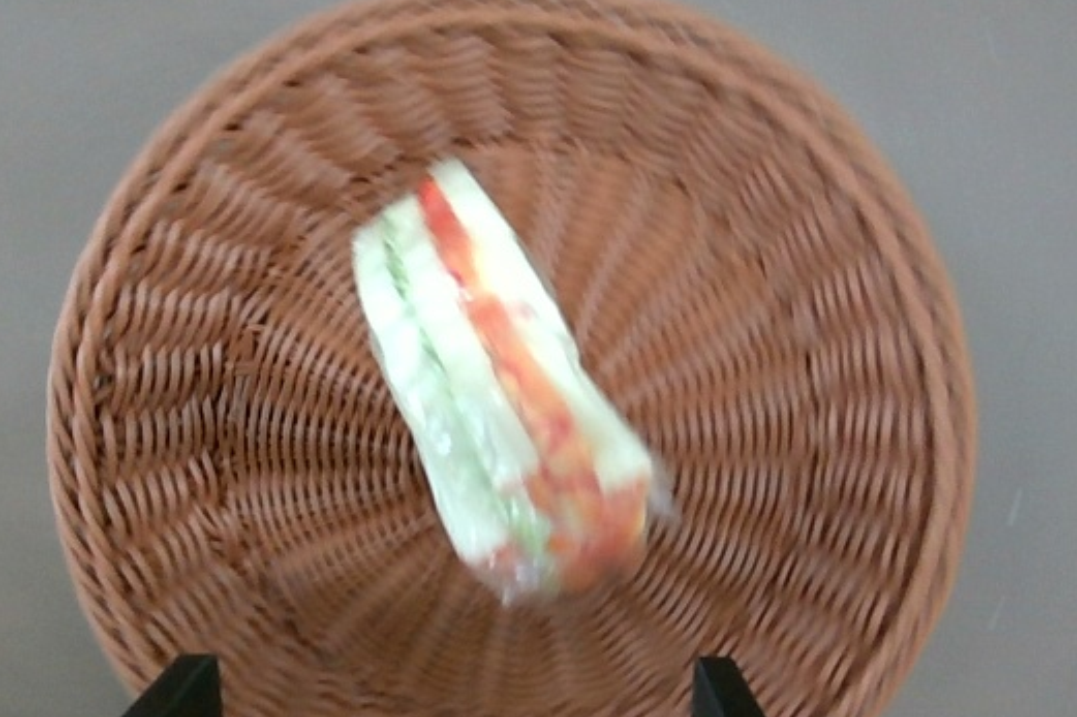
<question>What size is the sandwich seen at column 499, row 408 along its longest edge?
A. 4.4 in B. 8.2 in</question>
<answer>A.</answer>
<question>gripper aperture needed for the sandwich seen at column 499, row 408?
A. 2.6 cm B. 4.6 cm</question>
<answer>B.</answer>
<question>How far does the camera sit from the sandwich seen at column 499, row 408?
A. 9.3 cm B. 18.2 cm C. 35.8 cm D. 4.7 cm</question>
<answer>B.</answer>
